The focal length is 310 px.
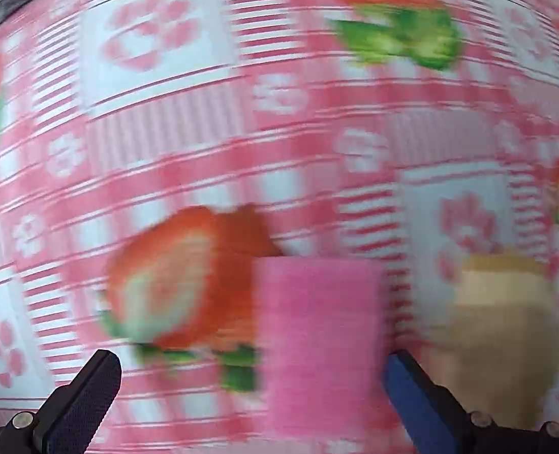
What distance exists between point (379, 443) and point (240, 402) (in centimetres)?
7.7

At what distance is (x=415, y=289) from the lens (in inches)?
4.94

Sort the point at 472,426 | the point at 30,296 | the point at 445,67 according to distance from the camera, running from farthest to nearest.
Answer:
1. the point at 445,67
2. the point at 30,296
3. the point at 472,426

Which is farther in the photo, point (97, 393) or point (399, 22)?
point (399, 22)

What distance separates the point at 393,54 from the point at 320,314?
0.404ft

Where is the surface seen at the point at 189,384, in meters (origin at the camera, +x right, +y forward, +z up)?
(-0.037, 0.116, -0.066)

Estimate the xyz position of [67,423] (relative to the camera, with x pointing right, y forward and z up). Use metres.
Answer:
(-0.056, 0.057, -0.052)

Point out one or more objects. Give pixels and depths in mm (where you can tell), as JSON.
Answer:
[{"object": "pink sponge", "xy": [317, 344], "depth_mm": 99}, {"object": "strawberry tablecloth", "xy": [167, 131], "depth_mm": 117}, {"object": "tan rolled sock", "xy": [498, 323]}]

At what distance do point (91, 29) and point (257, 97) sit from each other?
0.097 meters

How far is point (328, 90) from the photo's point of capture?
0.404ft

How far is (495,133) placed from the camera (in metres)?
0.132

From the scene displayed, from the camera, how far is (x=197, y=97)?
118 millimetres

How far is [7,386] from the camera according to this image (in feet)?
0.345

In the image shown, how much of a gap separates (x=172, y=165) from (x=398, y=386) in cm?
11.8

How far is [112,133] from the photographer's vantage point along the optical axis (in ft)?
0.375

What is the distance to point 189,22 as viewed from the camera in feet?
0.387

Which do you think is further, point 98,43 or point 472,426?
point 98,43

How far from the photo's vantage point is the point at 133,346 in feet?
0.374
